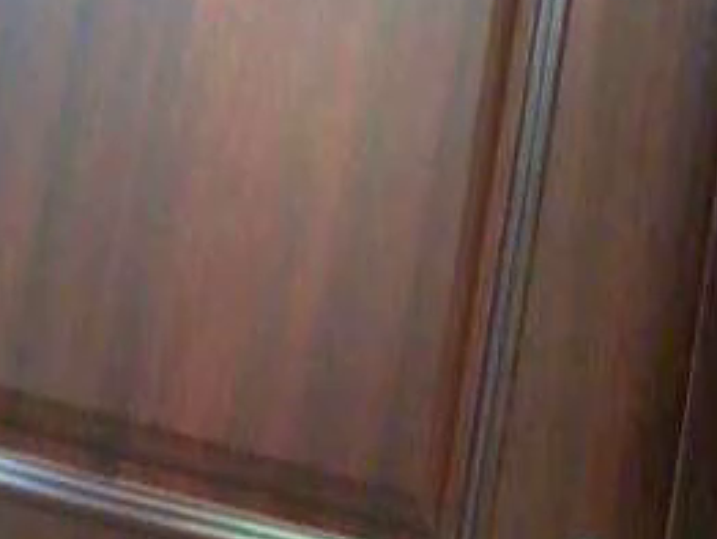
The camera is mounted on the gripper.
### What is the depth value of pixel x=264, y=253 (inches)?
22.0 in

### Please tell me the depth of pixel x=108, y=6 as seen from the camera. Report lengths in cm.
55.1 cm

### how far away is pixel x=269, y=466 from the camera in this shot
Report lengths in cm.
54.8 cm

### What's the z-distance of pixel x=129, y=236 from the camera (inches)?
21.3 in

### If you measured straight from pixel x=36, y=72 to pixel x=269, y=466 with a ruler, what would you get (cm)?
22.8 cm

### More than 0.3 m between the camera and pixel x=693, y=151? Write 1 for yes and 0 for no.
1

